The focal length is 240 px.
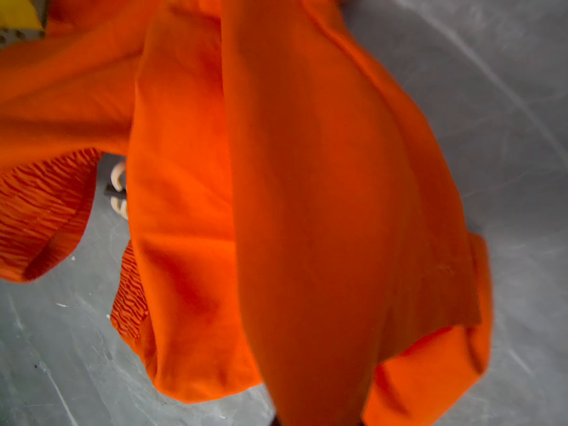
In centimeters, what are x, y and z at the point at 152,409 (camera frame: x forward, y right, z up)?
(26.2, -12.8, -18.2)

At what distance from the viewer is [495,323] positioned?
151 millimetres

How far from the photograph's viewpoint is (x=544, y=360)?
0.467 feet

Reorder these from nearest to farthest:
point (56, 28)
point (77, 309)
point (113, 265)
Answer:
point (56, 28), point (113, 265), point (77, 309)

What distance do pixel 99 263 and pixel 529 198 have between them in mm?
380

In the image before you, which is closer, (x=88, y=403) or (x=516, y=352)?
(x=516, y=352)

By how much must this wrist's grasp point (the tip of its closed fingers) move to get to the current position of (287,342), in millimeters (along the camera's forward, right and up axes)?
(6, -10, -3)

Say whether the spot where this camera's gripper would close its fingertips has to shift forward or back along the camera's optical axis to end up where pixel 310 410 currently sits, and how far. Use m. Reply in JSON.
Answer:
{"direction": "back", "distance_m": 0.033}

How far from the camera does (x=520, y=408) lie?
0.149 m

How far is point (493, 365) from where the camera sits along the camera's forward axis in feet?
0.503

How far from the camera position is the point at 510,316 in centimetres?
14.8

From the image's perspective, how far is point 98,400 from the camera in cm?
28.6

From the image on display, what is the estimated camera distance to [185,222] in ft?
0.506

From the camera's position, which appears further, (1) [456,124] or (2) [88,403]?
(2) [88,403]

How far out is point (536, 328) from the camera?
0.143 m

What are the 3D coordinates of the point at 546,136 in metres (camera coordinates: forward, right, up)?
(0.133, 0.173, 0.048)

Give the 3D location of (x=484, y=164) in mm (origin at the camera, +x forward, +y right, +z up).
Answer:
(147, 139, 31)

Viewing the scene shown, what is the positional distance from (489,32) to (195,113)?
0.198 metres

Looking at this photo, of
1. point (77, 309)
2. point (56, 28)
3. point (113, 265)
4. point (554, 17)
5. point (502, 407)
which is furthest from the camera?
point (77, 309)

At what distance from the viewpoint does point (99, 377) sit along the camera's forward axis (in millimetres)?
283

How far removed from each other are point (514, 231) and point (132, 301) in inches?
11.59

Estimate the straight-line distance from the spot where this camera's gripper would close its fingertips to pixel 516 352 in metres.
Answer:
0.164

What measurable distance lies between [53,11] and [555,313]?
435mm

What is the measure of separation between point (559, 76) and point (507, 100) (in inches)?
1.27

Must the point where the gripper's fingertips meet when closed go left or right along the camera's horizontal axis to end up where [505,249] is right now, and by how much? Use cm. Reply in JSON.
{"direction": "right", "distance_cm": 14.1}

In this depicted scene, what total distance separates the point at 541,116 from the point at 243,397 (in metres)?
0.308

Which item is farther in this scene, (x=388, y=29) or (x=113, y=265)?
(x=113, y=265)
